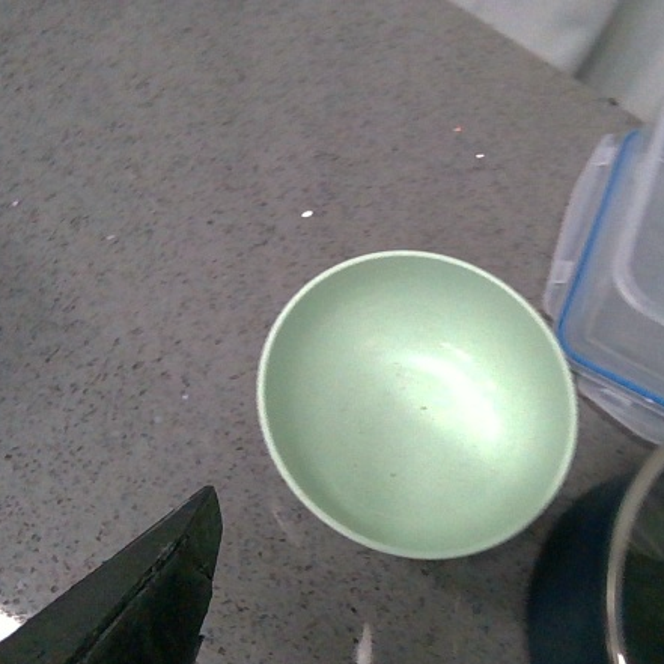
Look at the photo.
Operator: Give the horizontal offset in the image from the fingertips to the green bowl at <416, 395>. (Unit: inches) Answer in JSON. Positive means left.
Robot: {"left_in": 0.2}
Operator: Along the approach axis only, how far from the fingertips to the green bowl at <416, 395>? (Unit: inches) Answer in JSON.
Robot: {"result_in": 7.2}
